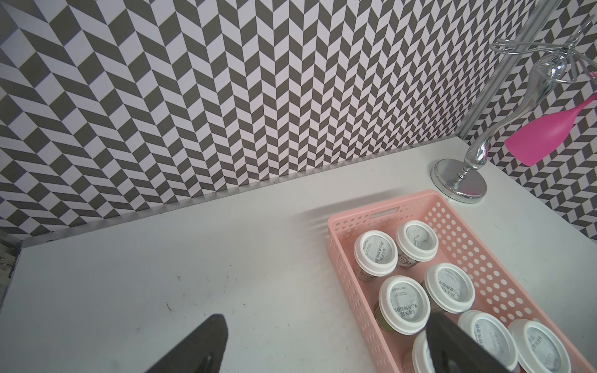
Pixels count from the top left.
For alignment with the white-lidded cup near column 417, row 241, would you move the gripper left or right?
right

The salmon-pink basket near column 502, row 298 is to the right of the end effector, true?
Yes.

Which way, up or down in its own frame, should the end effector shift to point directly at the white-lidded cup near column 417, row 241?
down

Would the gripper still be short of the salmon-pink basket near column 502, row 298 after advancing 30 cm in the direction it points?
No.

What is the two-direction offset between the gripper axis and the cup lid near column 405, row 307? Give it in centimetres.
right: 12.7, down: 17.7

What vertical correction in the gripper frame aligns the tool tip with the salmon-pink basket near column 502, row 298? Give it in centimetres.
down: 21.2

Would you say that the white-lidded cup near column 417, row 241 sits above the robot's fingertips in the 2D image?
Yes.

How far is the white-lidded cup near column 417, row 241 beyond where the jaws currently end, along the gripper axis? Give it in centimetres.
24.4

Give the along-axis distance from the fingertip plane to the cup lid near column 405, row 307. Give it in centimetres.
14.0

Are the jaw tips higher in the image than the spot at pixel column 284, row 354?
Yes.

